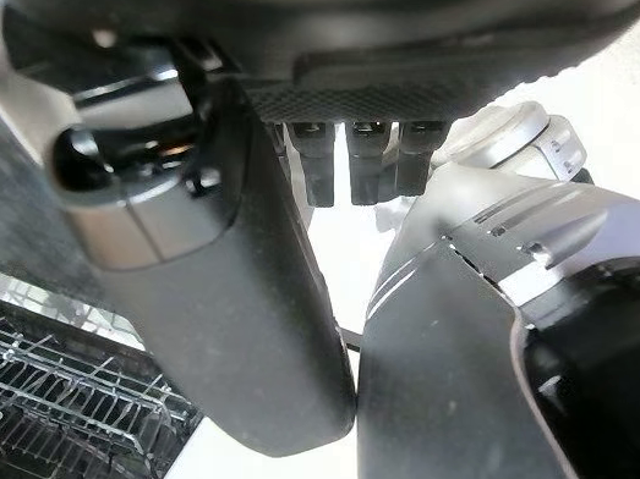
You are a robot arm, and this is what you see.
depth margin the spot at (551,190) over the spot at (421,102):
1.6 inches
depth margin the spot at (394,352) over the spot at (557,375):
0.9 inches
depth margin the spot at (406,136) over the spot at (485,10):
3.2 inches
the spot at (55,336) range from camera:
23.4 inches
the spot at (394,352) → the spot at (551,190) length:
2.8 inches
